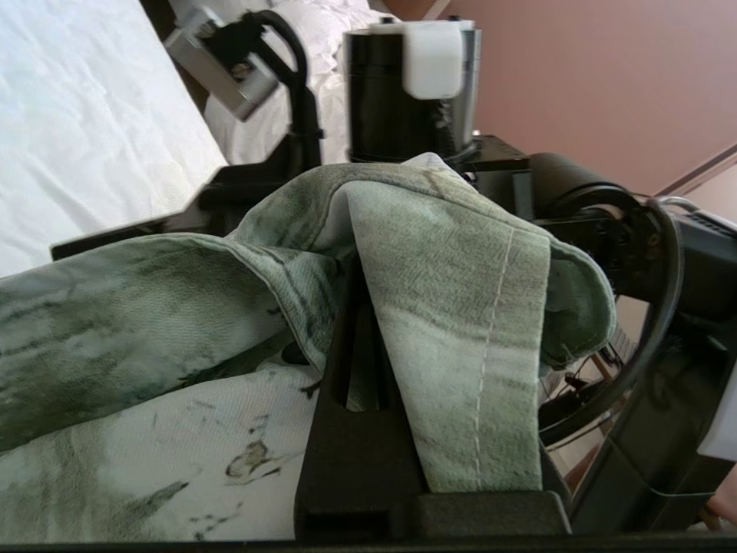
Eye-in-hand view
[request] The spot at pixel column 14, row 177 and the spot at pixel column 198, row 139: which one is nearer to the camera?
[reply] spot at pixel column 14, row 177
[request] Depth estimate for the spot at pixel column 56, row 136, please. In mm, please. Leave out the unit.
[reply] 552
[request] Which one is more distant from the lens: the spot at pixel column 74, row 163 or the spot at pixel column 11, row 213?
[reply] spot at pixel column 74, row 163
